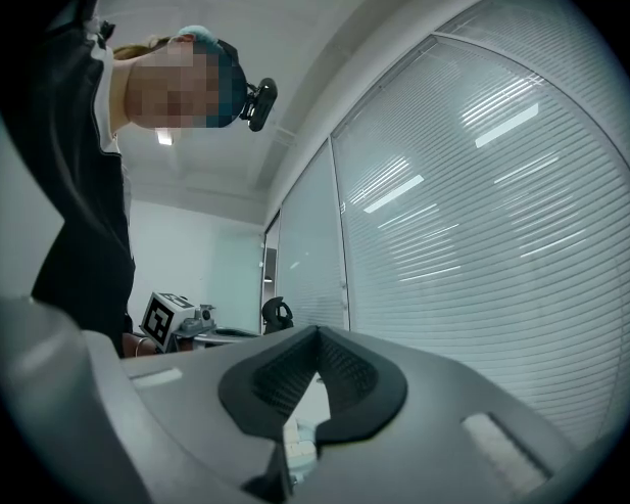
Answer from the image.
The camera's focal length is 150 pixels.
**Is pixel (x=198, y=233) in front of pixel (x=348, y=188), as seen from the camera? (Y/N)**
N

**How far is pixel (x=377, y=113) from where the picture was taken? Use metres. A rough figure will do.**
0.7m

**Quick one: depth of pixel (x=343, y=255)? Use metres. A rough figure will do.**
0.8m

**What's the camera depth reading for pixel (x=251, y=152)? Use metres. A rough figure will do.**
2.3m

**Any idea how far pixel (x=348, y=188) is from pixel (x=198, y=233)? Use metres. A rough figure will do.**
2.4m

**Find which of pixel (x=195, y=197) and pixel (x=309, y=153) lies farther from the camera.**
pixel (x=195, y=197)

